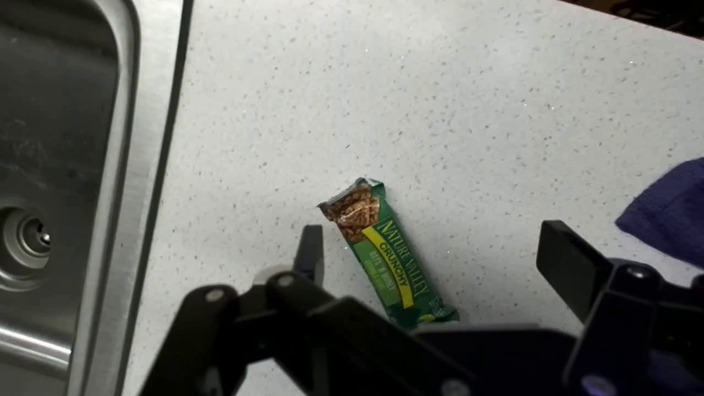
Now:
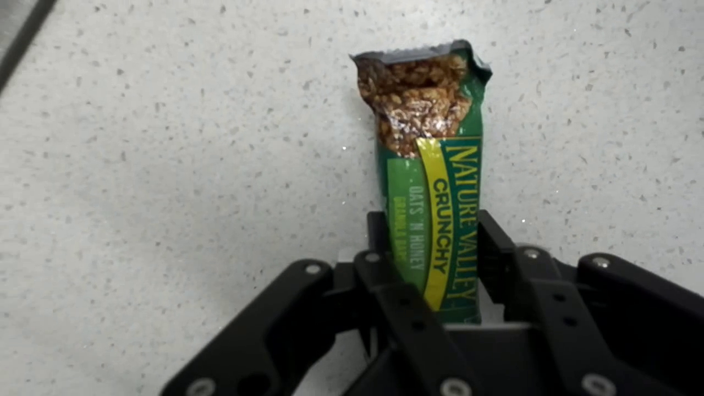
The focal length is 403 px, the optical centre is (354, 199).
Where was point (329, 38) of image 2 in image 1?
[294, 197]
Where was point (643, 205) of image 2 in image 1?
[509, 217]
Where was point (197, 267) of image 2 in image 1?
hidden
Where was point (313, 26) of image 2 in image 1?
[283, 196]
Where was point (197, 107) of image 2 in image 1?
[241, 260]
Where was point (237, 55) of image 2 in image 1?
[251, 226]
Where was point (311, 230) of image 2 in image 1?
hidden
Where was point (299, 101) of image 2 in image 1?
[292, 236]
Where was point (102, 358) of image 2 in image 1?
out of view
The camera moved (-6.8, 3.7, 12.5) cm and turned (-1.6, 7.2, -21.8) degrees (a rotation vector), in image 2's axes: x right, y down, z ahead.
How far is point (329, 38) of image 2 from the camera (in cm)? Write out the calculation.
In image 1: (294, 197)
Lens distortion: small
Corrected for the turn = (294, 197) rotated by (1.6, -7.2, 21.8) degrees = (249, 153)
Disparity in y = 153 − 38 = 115 px
Pixels from centre = 153 − 199 = -46 px
Depth = (focal length × move down − pixels from centre × move ahead) / disparity = (403 × 3.7 − (-46) × 12.5) / 115 = (1491.1 − (-575)) / 115 = 2066.1 / 115 = 18.0 cm
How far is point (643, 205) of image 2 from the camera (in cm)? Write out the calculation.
In image 1: (509, 217)
Lens distortion: small
Corrected for the turn = (509, 217) rotated by (1.6, -7.2, 21.8) degrees = (439, 250)
Disparity in x = 439 − 643 = -204 px
Pixels from centre = 439 − 354 = 85 px
Depth = (focal length × move right − pixels from centre × move ahead) / disparity = (403 × (-6.8) − 85 × 12.5) / (-204) = (-2740.4 − 1062.5) / (-204) = -3802.9 / (-204) = 18.6 cm
